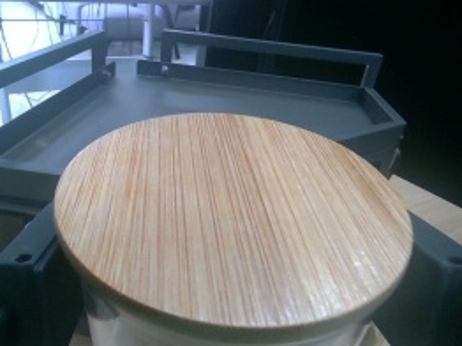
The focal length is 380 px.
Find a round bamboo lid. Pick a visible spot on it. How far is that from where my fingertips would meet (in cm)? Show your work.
Where the fingertips would meet: at (219, 217), depth ≈ 11.4 cm
Round bamboo lid: at (235, 230), depth ≈ 5.7 cm
Forward = object depth - fingertip depth = 5.7 - 11.4 = -5.7 cm
Right of the fingertips ≈ -0.2 cm
Down from the fingertips ≈ -0.2 cm
Distance = √(forward² + right² + down²) = √((-5.7)² + (-0.2)² + (-0.2)²) = 5.7 cm
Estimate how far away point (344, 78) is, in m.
1.299
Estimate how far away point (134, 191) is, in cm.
6.4
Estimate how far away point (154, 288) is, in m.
0.048
